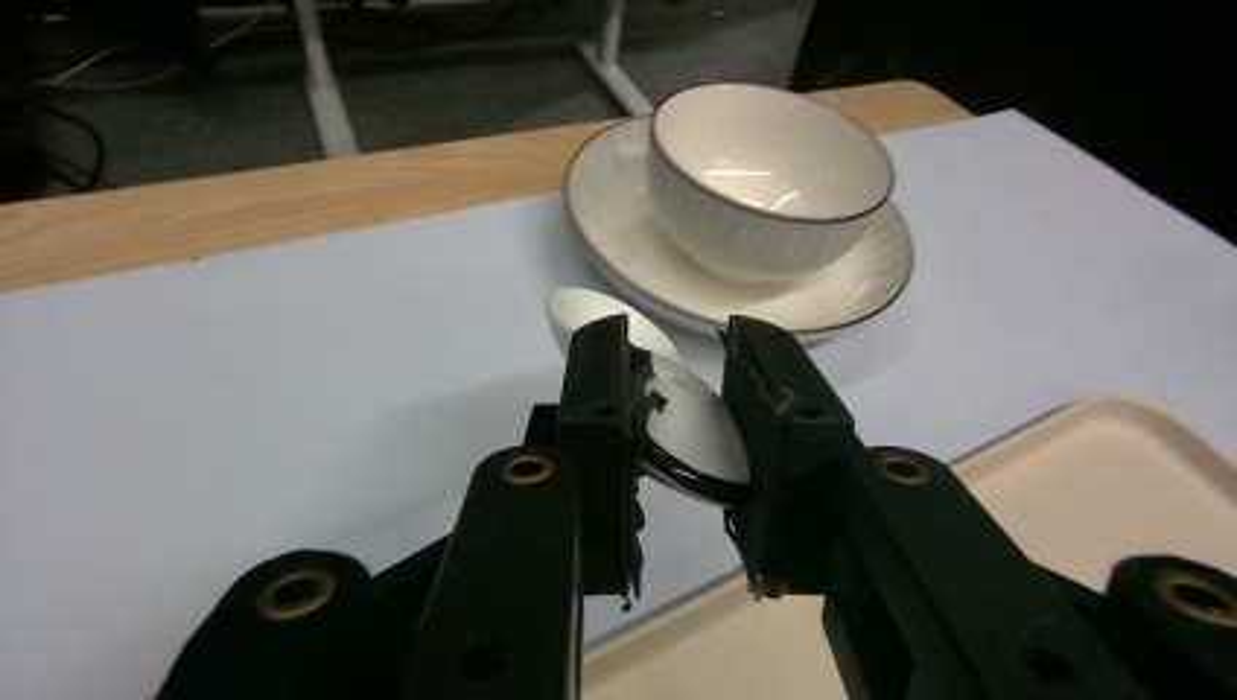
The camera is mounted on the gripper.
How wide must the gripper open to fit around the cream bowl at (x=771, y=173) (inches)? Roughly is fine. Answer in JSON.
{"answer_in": 4}
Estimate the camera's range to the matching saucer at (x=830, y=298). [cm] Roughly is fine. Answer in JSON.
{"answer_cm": 31}
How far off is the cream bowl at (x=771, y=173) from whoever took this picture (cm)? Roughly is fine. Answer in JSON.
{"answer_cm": 34}
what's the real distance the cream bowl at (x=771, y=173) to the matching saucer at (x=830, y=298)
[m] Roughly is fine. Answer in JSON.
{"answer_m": 0.08}
